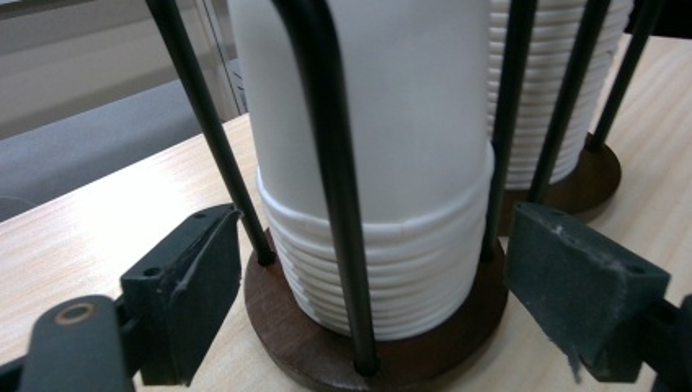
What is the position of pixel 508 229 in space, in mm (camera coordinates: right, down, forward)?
(72, 15, 154)

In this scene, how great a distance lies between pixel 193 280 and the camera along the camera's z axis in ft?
0.231

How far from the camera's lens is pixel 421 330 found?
11.8 centimetres

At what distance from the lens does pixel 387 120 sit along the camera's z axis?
7.4 centimetres

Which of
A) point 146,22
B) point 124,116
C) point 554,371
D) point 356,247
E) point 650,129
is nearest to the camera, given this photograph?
point 356,247

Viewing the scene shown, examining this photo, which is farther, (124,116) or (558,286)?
(124,116)

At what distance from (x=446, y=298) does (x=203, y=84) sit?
10.0cm

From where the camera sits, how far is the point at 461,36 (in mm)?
72

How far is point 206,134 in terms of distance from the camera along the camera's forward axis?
0.115 metres

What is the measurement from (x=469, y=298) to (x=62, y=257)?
0.203 metres

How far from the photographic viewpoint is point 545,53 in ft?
0.410

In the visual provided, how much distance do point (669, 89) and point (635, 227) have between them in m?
0.167

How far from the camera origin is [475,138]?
0.252ft

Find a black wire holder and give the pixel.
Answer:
(327, 164)

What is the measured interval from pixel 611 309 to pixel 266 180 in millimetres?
75

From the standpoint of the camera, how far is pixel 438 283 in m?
0.105

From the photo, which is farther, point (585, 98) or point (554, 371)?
point (585, 98)

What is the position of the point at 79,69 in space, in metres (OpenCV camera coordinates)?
(-0.782, -0.371, 1.031)
